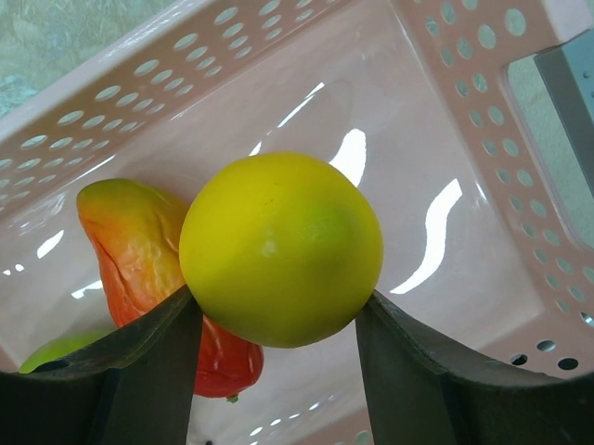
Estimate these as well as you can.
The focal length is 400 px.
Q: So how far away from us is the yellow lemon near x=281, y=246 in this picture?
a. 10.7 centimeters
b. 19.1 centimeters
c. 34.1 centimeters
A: a
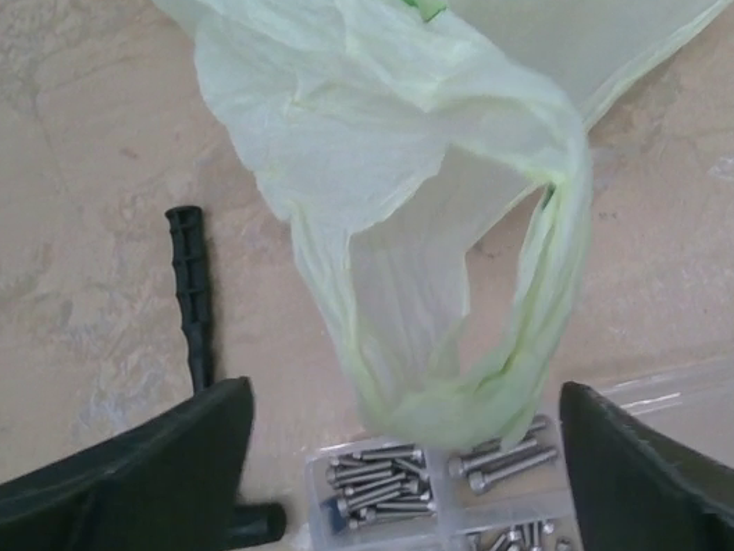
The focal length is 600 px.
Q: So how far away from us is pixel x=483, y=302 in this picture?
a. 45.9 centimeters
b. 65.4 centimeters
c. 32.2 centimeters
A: c
